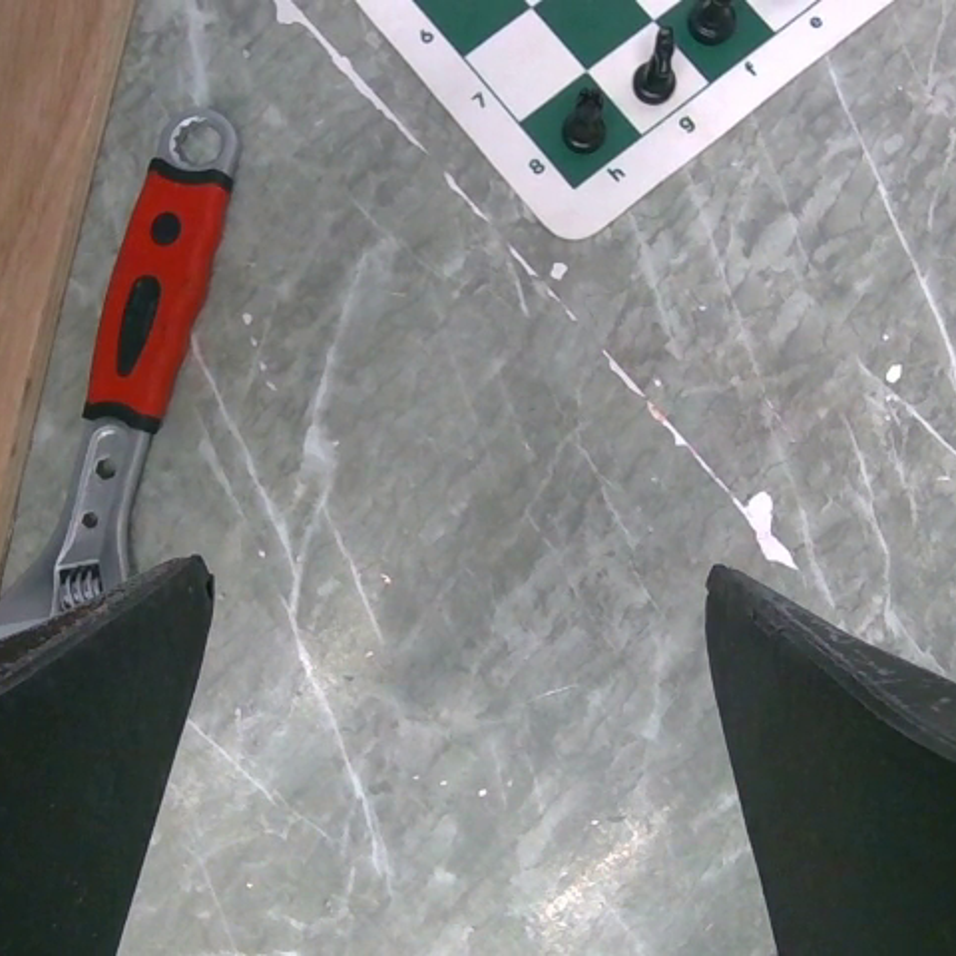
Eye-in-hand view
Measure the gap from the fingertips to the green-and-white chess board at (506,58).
28.9 centimetres
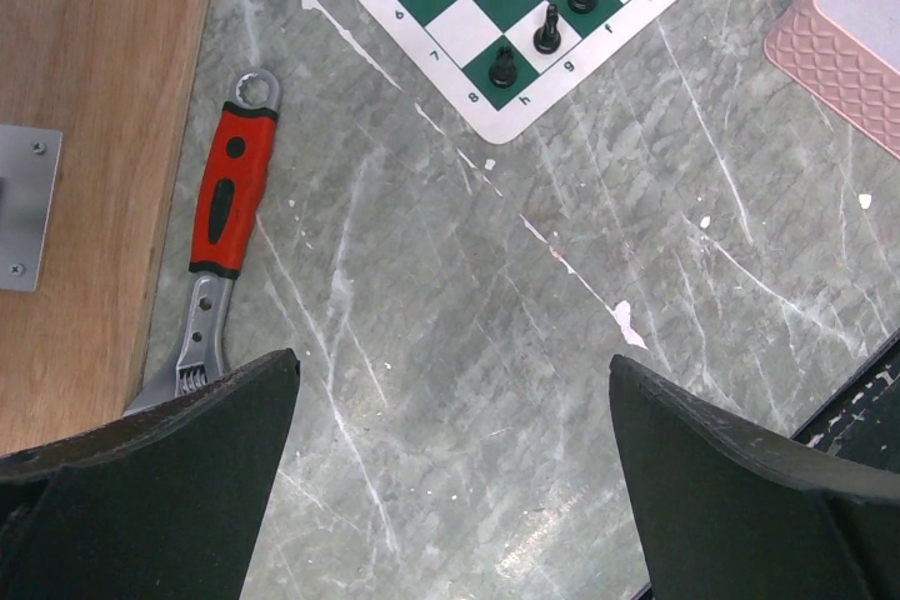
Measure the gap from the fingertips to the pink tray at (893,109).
33.8 centimetres
